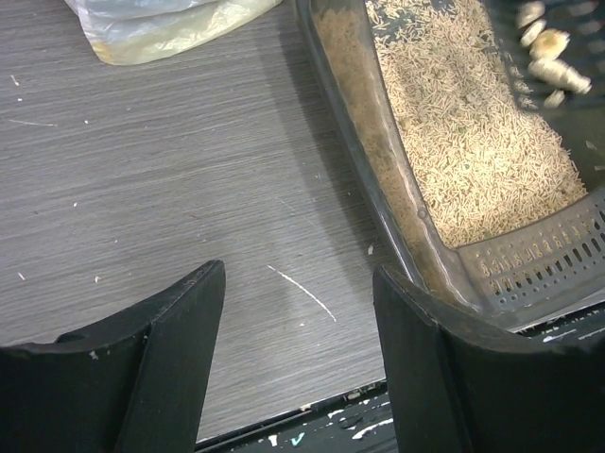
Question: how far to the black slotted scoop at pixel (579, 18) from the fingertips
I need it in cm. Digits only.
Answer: 37.0

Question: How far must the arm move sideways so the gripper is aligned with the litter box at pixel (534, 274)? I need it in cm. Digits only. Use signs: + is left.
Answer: -18.1

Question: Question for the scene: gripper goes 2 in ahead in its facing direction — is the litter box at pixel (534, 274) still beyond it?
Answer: Yes

